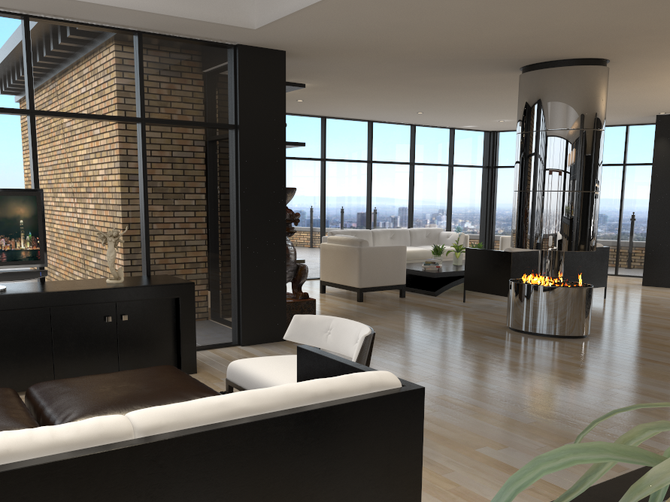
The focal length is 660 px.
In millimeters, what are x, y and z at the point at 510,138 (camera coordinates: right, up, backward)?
(3481, 2219, -13435)

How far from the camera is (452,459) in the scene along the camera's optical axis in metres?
3.55

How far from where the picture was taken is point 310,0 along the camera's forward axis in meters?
4.79

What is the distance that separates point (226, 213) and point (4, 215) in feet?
6.53

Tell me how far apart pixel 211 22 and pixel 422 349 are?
132 inches

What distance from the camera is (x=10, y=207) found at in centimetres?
471

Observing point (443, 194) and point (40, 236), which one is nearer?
point (40, 236)

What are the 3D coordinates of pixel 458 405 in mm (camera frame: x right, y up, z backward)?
(850, -1064, -4506)

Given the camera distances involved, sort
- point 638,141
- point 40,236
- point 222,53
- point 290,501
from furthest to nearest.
1. point 638,141
2. point 222,53
3. point 40,236
4. point 290,501

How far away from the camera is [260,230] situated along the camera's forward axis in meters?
6.26

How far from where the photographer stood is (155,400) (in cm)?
304

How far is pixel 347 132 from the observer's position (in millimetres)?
11666

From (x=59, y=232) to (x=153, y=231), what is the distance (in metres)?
0.78

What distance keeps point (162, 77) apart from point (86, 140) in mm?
856

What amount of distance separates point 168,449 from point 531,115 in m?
5.90

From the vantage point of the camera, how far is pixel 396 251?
9.27 meters

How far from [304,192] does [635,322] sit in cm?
568

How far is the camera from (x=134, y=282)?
203 inches

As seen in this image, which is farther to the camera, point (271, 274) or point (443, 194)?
point (443, 194)

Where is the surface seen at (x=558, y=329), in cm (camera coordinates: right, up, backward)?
(228, -80, -674)

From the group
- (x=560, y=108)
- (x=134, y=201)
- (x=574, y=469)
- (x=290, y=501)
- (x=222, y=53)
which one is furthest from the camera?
(x=560, y=108)

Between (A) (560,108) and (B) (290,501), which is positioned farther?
(A) (560,108)

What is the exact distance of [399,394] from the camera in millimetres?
2258
